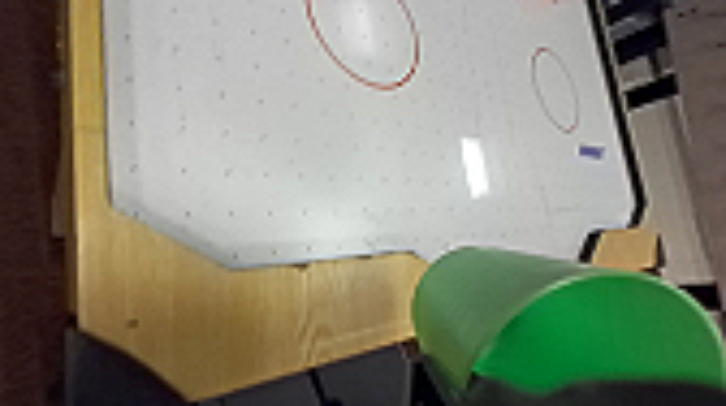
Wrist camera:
(1) The spot at (x=274, y=278) is how far from the camera? Roughly is fine.
Solution: approximately 23cm
(2) How far is the spot at (x=110, y=58) from the spot at (x=533, y=131)? Roughly is fine.
Solution: approximately 43cm
(3) I need to know: is the spot at (x=533, y=131) over 90cm from the camera? (yes/no)
Solution: no
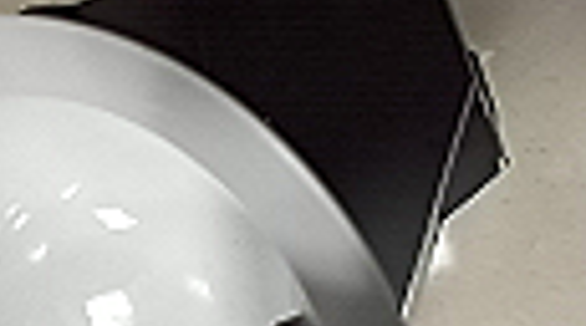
(4) The glossy white bowl at (x=48, y=231) is how far from the camera? Roughly is fine.
Solution: approximately 17cm
(5) How far is the glossy white bowl at (x=48, y=231) from the spot at (x=109, y=63)? Roughly is fine.
Solution: approximately 8cm
(6) I need to know: is the spot at (x=532, y=313) over 100cm from the camera? (yes/no)
Solution: no
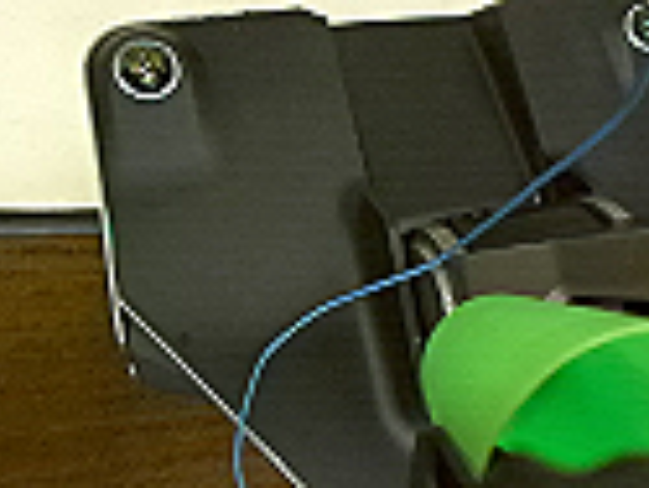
(7) The green bowl at (x=604, y=381) is how far from the camera? Roughly is fine.
Solution: approximately 17cm
(8) How far is the green bowl at (x=604, y=381) from the spot at (x=501, y=142)? Roughly is fine.
Solution: approximately 37cm
(9) I need to know: is the spot at (x=329, y=256) over 90cm from the camera? (yes/no)
Solution: no
